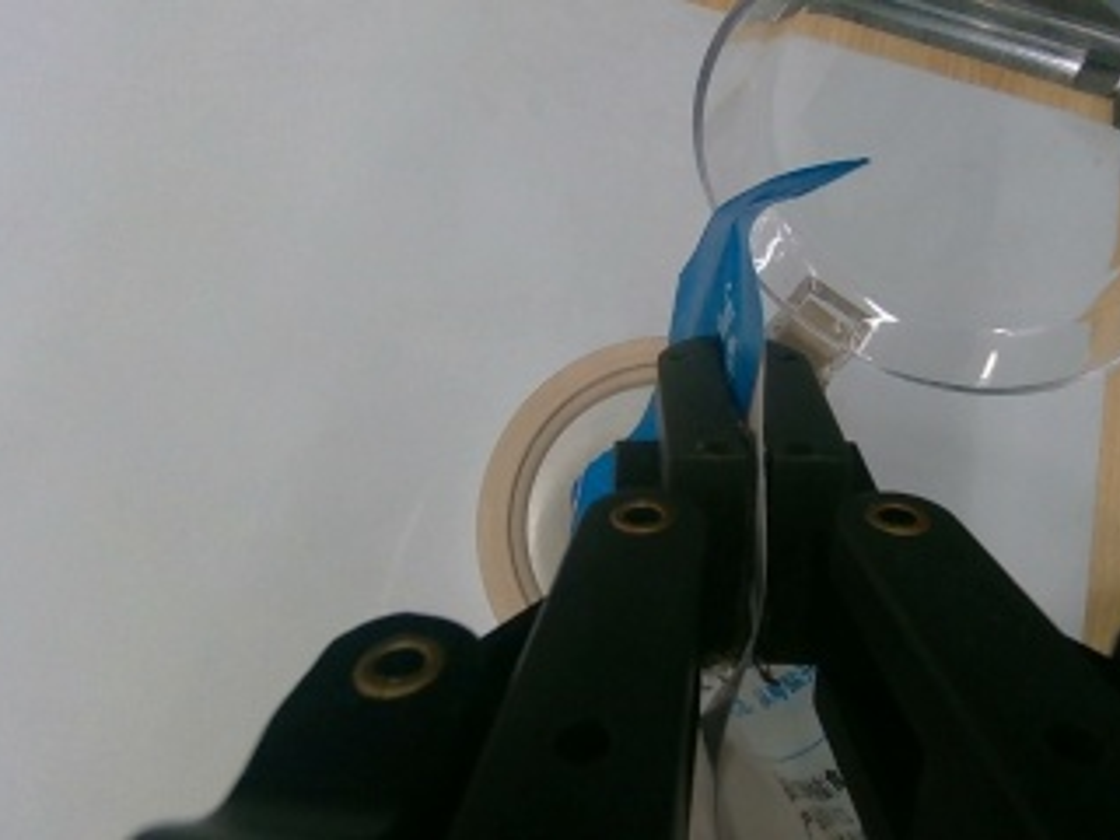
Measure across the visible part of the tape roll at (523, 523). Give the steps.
True size ≈ 5.5 cm
Edge pixels: (484, 586), (610, 348)
Size in the image = sqrt((610 - 484)^2 + (586 - 348)^2) = 269 px
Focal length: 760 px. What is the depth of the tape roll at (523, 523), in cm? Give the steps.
Depth = focal length * true size / size in the image = 760 * 5.5 / 269 = 15.5 cm
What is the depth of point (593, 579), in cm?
7.0
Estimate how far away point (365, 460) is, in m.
0.24
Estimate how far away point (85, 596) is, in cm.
22.3
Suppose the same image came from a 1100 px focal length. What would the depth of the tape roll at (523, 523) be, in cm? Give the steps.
Depth = focal length * true size / size in the image = 1100 * 5.5 / 269 = 22.5 cm
